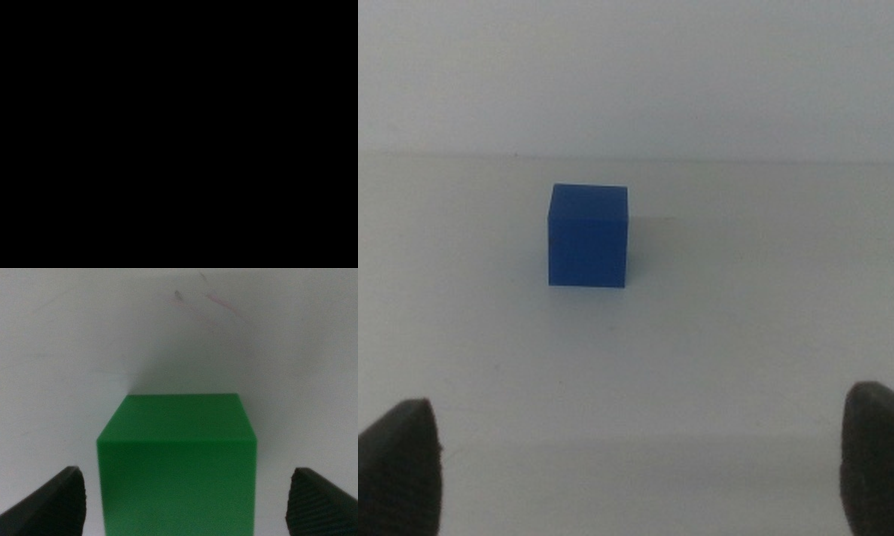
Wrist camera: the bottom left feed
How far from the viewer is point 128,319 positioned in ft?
0.511

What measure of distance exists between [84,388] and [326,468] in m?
0.126

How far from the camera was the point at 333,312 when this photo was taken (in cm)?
15.0

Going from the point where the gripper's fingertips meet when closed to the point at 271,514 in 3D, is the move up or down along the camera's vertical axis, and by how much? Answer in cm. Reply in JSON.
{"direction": "down", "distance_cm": 2.8}

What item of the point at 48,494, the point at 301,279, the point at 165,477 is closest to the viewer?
the point at 48,494

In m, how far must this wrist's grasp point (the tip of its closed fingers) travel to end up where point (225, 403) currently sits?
0.051

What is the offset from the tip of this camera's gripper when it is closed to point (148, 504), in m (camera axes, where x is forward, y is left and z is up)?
(0.001, 0.014, -0.005)

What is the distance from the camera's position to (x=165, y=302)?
6.02 inches

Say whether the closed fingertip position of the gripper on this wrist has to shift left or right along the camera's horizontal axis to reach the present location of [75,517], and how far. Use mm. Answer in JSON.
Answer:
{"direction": "left", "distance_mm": 36}

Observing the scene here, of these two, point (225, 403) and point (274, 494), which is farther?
point (274, 494)

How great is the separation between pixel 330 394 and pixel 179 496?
90 millimetres

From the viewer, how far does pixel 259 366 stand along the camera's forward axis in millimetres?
158

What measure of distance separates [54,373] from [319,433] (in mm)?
132

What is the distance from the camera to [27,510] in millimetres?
83

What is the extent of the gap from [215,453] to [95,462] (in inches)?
3.34

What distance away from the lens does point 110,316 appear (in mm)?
156

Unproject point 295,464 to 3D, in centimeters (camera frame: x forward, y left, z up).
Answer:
(17.1, -5.8, -3.1)

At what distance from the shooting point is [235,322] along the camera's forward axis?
153mm

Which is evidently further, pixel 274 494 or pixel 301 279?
pixel 274 494

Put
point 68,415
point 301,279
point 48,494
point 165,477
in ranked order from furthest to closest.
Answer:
point 68,415 → point 301,279 → point 165,477 → point 48,494

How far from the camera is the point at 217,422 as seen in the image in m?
0.131

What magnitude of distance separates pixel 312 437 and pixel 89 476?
4.54 inches

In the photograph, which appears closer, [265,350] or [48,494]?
[48,494]

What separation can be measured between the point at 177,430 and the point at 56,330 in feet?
0.263

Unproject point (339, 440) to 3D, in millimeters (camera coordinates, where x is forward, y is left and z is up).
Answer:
(167, -77, -19)

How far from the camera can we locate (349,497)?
0.317 ft

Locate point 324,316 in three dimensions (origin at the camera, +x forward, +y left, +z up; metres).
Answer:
(0.151, -0.064, 0.038)
